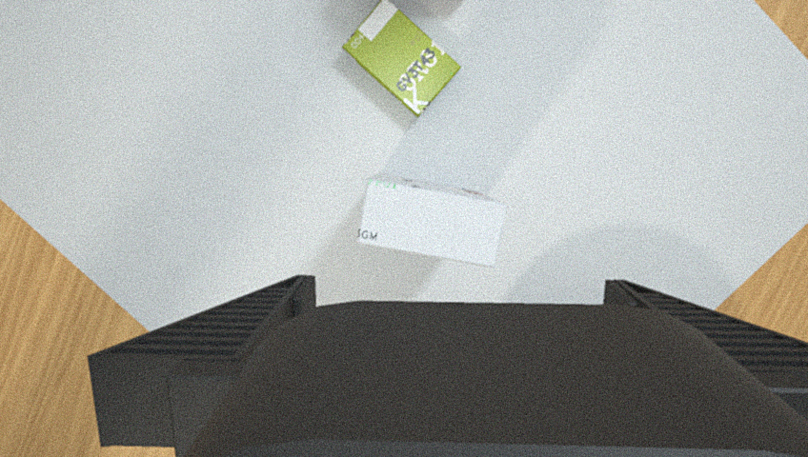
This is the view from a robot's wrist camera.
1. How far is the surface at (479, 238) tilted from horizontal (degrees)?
0
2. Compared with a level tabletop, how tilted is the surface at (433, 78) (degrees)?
0
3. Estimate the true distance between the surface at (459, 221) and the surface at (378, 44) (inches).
5.5
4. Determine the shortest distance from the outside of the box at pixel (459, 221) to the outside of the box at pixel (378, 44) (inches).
1.4
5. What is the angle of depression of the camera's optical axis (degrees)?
83
